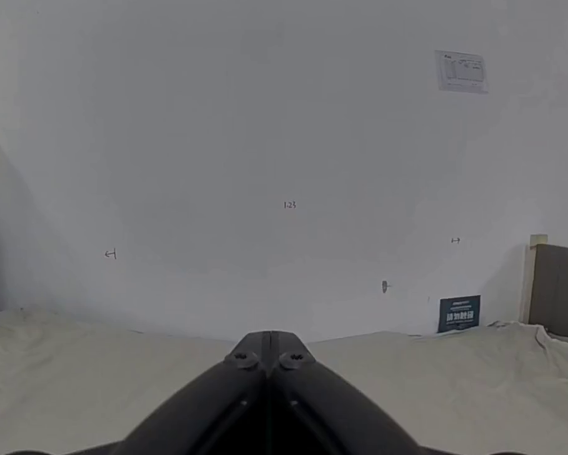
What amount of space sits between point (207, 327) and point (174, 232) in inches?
13.92

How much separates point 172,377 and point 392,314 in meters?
0.765

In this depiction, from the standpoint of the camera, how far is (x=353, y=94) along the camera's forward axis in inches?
45.46

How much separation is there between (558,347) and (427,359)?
41.7 cm

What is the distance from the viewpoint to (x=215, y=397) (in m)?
0.078

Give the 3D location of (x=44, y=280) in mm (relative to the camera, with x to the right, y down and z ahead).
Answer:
(-936, 239, 1183)

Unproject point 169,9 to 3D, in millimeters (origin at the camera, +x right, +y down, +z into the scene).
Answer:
(-430, -811, 1111)

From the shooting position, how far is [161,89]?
113.8cm

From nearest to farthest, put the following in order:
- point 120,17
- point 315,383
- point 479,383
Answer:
point 315,383 → point 479,383 → point 120,17

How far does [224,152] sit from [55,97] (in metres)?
0.736

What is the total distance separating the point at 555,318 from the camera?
37.47 inches

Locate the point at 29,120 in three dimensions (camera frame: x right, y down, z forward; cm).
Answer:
(-102.9, -40.0, 113.6)

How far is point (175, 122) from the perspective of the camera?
3.772 feet

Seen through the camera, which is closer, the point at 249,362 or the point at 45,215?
the point at 249,362

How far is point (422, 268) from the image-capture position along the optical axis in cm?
120.6

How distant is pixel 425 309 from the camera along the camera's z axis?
121.6 cm

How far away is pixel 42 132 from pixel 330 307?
4.183ft

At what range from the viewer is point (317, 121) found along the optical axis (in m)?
1.160

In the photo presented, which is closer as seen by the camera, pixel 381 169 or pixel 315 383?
pixel 315 383

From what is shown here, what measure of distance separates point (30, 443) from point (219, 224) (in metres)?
0.864

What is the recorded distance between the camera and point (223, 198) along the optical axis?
1.173 meters

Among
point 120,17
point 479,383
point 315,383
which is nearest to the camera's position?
point 315,383

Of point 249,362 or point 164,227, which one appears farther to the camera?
point 164,227
